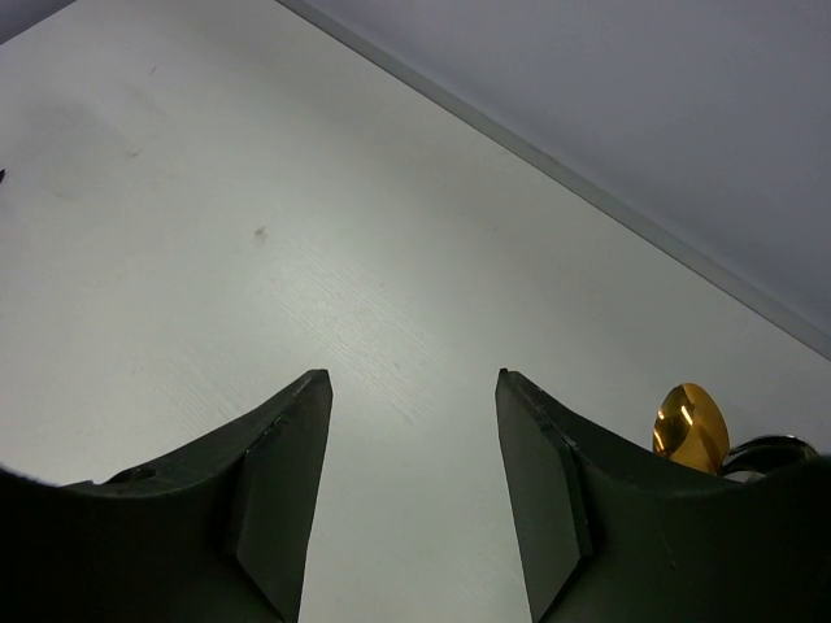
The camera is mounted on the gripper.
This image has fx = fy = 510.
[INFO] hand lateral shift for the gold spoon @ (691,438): 15.4 centimetres to the right.
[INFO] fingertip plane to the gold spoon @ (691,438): 4.9 centimetres.
